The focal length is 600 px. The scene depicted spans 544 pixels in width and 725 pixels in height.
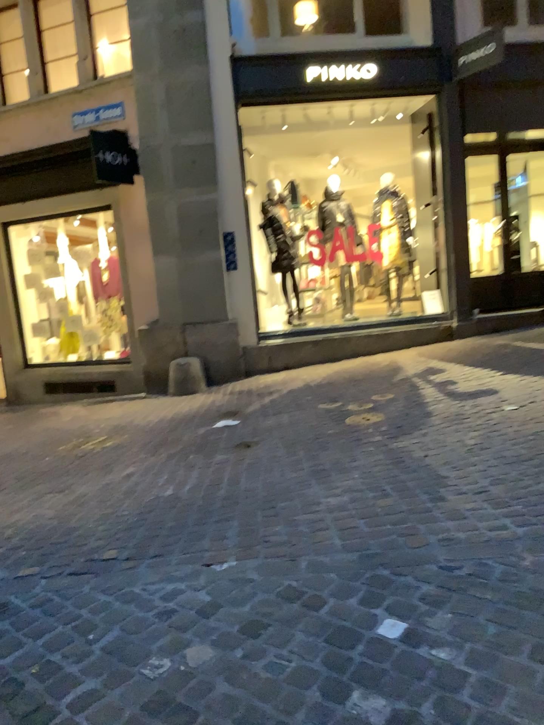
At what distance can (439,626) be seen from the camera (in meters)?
1.84

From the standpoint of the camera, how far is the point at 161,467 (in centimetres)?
402

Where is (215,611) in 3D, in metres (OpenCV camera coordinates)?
(-0.19, 0.89, 2.09)

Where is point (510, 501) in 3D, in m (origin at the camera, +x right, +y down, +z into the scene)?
(1.05, 0.64, 2.63)

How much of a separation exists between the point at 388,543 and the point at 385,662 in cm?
69

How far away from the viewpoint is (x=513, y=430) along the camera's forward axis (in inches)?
143

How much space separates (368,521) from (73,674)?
1.31 m

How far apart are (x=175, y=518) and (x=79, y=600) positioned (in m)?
0.77

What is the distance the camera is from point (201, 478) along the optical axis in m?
3.64

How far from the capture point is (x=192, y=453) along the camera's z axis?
430 cm

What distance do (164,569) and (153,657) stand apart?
1.82 feet

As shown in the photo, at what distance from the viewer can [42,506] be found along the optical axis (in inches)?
136

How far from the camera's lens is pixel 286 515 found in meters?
2.84

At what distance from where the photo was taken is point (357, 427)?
4270mm

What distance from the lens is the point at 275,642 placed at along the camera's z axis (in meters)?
1.88

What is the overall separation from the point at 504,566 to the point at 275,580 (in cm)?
82

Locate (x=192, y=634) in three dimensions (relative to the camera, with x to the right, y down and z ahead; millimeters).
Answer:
(-257, 921, 1979)
